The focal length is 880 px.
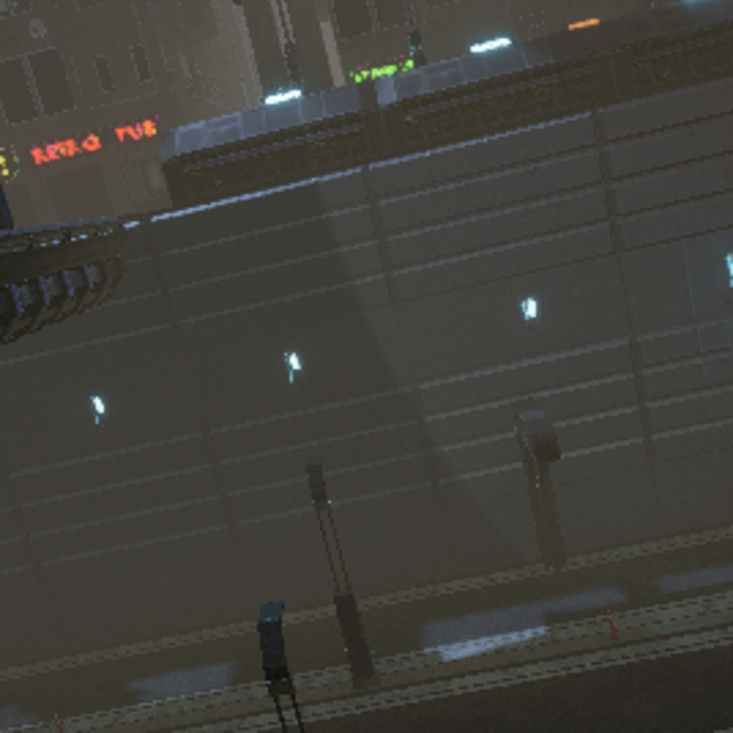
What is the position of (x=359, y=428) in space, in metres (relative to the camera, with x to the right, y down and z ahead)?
(-0.20, 1.77, 24.44)

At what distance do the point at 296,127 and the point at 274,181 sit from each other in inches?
60.3

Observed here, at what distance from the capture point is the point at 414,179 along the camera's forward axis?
23.0 m

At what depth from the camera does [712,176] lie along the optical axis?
2273cm

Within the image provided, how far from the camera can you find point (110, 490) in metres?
25.0

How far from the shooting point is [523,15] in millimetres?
32349

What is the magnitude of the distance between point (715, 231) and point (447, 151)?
7313 mm

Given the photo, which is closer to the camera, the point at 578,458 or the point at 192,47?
the point at 578,458

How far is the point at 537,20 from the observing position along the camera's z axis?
3242 cm

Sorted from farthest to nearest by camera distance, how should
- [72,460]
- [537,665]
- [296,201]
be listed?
[72,460] → [296,201] → [537,665]

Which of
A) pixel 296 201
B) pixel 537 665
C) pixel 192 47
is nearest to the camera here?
pixel 537 665

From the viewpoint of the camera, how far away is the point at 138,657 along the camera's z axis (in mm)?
25038

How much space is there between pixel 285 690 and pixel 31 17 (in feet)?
91.7

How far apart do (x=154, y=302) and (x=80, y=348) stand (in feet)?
8.18

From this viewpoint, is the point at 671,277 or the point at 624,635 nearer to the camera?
the point at 624,635

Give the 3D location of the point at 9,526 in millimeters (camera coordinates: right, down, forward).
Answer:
(-10409, 4702, 25276)

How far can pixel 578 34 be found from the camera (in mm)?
23137

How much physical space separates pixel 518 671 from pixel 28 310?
13.4m

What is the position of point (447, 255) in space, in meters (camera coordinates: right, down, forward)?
(2.13, -2.89, 23.38)

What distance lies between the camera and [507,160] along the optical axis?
22808mm

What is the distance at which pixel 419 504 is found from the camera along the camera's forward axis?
2477cm

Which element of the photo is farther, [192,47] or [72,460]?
[192,47]

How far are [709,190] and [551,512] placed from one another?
952 centimetres
